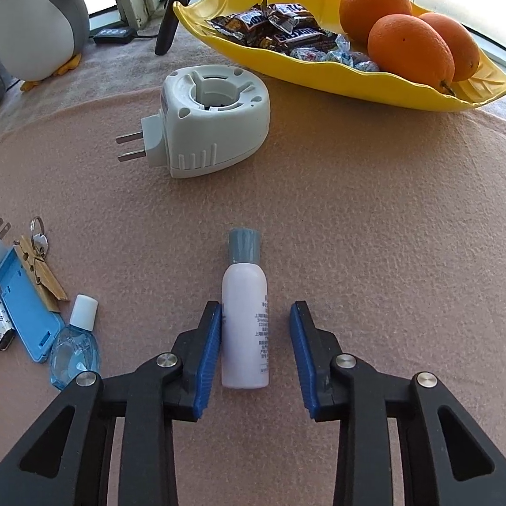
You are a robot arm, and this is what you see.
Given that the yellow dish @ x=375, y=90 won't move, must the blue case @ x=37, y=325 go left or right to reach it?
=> right
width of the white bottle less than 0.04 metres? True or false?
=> True.
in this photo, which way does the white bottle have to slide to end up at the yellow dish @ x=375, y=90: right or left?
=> right
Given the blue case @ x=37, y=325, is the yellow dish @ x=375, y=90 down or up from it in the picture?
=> up
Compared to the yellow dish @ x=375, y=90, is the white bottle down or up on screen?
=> down
